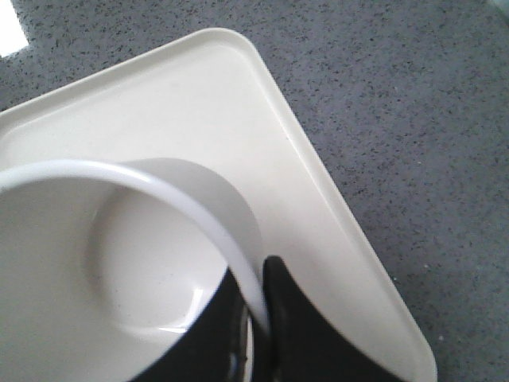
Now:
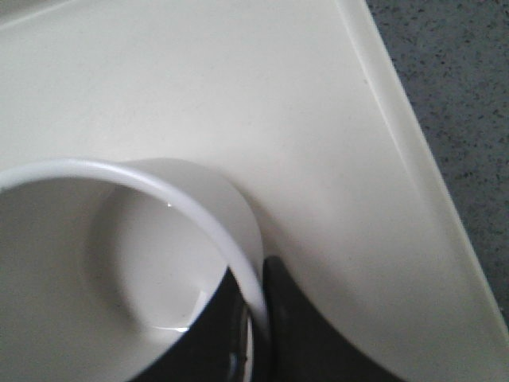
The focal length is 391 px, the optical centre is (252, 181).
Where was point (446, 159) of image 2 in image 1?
[345, 183]
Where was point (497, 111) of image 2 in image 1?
[373, 149]
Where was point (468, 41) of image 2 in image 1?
[349, 106]
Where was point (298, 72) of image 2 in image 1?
[242, 136]
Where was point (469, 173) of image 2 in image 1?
[361, 191]
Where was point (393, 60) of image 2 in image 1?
[303, 122]
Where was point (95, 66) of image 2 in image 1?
[101, 146]
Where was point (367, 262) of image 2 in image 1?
[303, 257]
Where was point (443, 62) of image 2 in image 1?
[335, 121]
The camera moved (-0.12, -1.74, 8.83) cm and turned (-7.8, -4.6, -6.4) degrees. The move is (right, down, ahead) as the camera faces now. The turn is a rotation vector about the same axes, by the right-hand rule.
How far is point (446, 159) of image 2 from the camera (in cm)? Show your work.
Same point in image 1: (345, 183)
Lens distortion: small
Corrected for the turn = (345, 183) rotated by (7.8, 4.6, 6.4) degrees = (382, 142)
Shift in x = 382 − 446 = -64 px
Pixels from centre = 382 − 252 = 130 px
Depth = (focal length × move right − pixels from centre × move ahead) / shift = (391 × (-0.12) − 130 × 8.83) / (-64) = (-46.92 − 1147.9) / (-64) = -1194.82 / (-64) = 18.7 cm
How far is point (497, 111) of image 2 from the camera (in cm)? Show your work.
Same point in image 1: (373, 149)
Lens distortion: small
Corrected for the turn = (373, 149) rotated by (7.8, 4.6, 6.4) degrees = (417, 109)
Shift in x = 417 − 497 = -80 px
Pixels from centre = 417 − 252 = 165 px
Depth = (focal length × move right − pixels from centre × move ahead) / shift = (391 × (-0.12) − 165 × 8.83) / (-80) = (-46.92 − 1456.95) / (-80) = -1503.87 / (-80) = 18.8 cm
